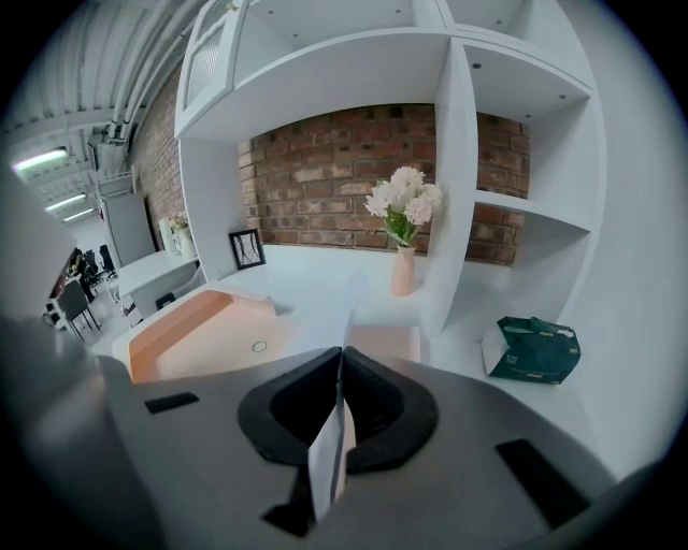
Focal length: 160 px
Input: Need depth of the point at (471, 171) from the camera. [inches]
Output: It's roughly 6.4 inches from the lens.
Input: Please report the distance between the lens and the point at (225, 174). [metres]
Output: I'd estimate 0.483 metres.
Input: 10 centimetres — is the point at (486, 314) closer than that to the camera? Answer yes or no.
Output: no
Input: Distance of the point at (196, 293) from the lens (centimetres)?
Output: Depth: 32.2 centimetres.
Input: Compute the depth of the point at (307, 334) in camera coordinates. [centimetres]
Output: It's roughly 30.5 centimetres from the lens.
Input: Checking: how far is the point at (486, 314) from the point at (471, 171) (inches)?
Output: I'd say 12.6 inches.
